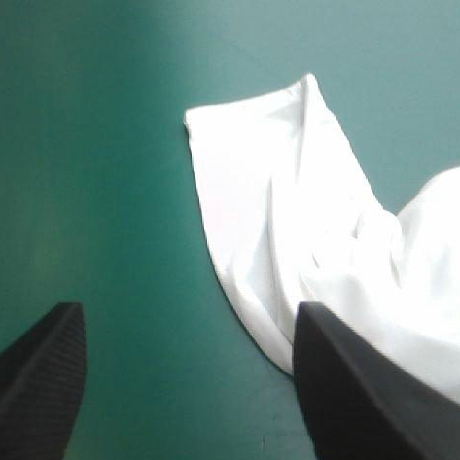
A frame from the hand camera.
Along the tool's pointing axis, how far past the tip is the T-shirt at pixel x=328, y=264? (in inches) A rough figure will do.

~8 inches

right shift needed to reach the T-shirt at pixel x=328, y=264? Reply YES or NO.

YES

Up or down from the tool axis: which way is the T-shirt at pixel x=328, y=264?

down

